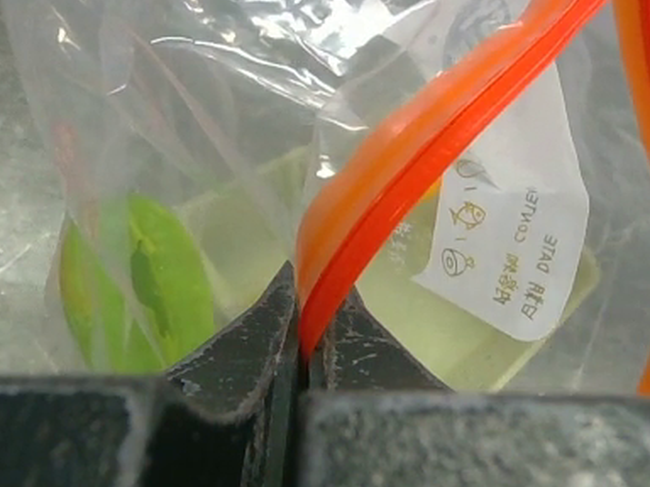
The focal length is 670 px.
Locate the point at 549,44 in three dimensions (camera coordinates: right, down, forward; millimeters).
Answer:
(26, -23, 74)

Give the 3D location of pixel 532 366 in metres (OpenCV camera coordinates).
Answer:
(0.179, 0.105, 0.575)

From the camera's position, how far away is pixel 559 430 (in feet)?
0.11

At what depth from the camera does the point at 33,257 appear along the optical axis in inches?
16.70

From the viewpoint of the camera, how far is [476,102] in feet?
0.23

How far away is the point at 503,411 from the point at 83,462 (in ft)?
0.07

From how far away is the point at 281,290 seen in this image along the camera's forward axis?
120mm

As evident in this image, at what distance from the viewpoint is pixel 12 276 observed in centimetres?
41.6

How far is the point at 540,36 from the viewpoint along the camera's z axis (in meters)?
0.07

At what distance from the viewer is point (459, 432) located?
3.4 centimetres

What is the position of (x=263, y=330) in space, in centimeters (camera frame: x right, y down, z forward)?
(-0.9, 1.3, 10.1)

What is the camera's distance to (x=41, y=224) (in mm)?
434

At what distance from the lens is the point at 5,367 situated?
0.40m
